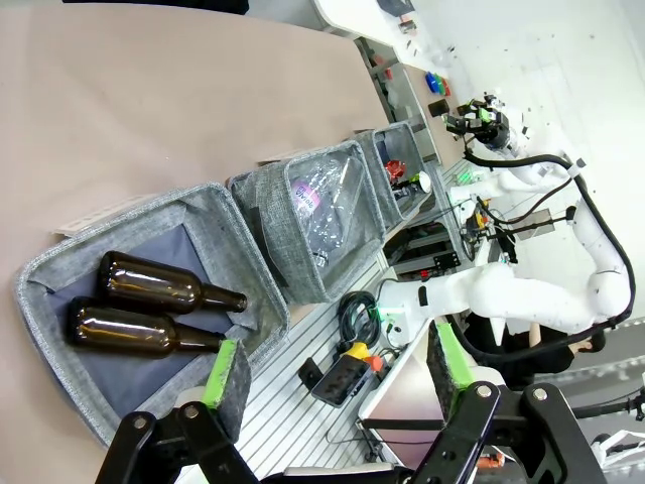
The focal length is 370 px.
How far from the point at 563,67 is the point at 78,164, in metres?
Roughly 3.372 metres.
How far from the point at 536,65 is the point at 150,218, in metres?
Roughly 3.273 metres.
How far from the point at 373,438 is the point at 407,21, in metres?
Roughly 2.102 metres.
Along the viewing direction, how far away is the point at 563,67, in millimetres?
Roughly 2338 millimetres.
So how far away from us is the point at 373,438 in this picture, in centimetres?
Roughly 83.1 centimetres.
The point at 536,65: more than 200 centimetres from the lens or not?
Yes.
